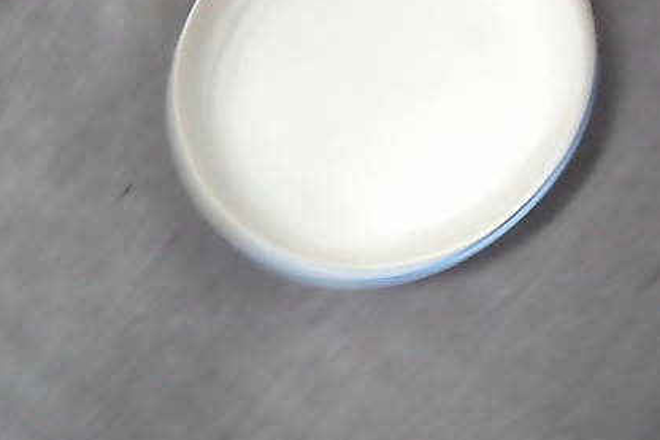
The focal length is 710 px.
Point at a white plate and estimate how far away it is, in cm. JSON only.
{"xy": [384, 89], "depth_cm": 37.0}
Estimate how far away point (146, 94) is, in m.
0.414
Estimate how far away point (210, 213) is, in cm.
38.5
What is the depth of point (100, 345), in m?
0.377
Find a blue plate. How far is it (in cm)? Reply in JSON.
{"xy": [373, 272], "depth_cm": 33.0}
